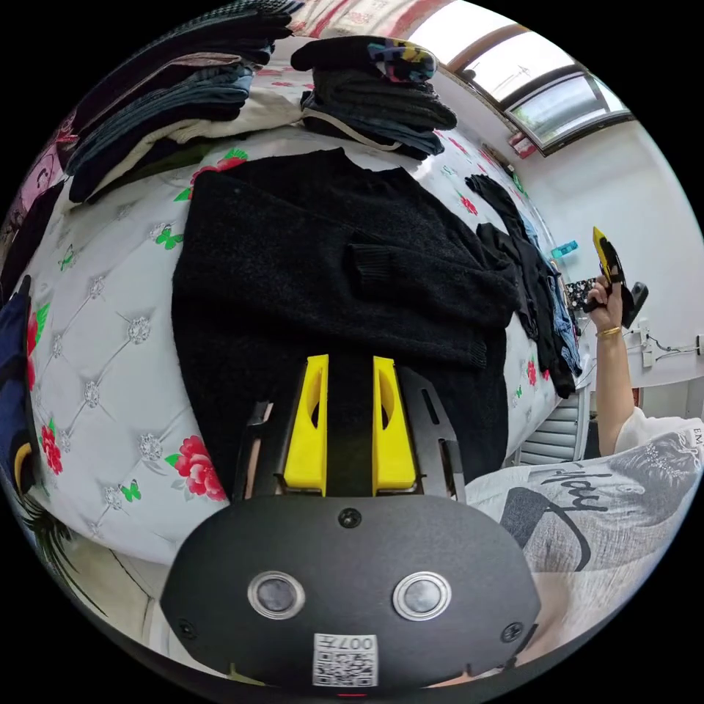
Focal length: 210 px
### distance camera pixel (354, 316)
Measure in meters. Digits only.
0.243

### distance camera pixel (382, 241)
Measure in meters. Digits only.
0.288

### distance camera pixel (502, 313)
Measure in meters. Digits only.
0.336

### distance camera pixel (354, 223)
Measure in meters. Digits only.
0.279

### distance camera pixel (256, 200)
Measure in meters. Digits only.
0.197

### distance camera pixel (532, 317)
Measure in meters. Digits only.
0.541

### Does the gap between the lens and pixel (188, 410) exceed 0.4 m? Return a boolean.
false

### Could you tell me how far apart pixel (532, 317) and pixel (354, 316) really are, in meters? Digits only.
0.683

